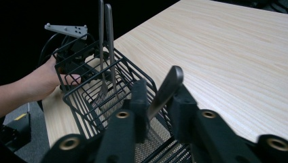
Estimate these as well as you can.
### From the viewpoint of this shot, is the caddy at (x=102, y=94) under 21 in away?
yes

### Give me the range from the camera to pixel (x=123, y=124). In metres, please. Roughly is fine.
Close to 0.07 m.

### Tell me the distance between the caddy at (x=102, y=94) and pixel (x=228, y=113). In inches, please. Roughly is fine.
9 in or so.

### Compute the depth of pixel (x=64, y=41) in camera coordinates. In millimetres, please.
Estimated at 317 mm.

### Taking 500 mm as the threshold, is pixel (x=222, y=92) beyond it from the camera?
no

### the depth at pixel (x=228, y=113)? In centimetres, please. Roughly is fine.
It's roughly 24 cm from the lens.

